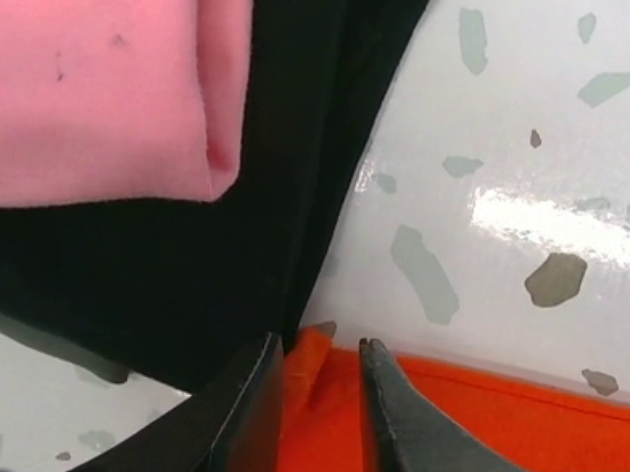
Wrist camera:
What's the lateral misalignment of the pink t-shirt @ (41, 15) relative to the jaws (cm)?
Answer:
left: 5.7 centimetres
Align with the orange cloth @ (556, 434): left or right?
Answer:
right
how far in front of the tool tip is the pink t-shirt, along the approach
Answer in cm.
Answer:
4.2 centimetres
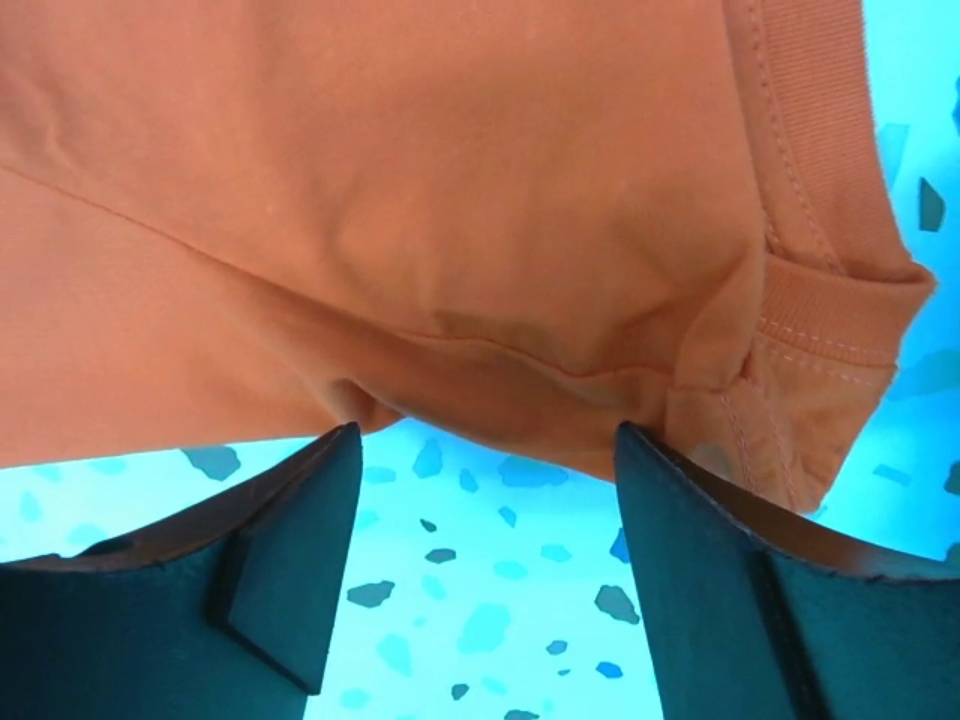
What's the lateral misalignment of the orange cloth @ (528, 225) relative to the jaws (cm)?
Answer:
right: 1.0 centimetres
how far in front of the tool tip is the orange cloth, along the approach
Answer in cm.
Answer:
2.9 centimetres
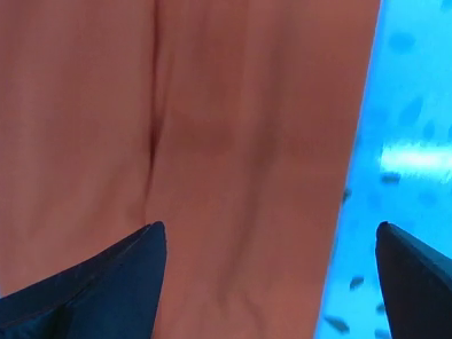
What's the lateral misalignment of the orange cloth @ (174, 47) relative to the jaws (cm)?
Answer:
left: 4.7 centimetres
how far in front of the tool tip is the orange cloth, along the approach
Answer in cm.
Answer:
10.9 centimetres
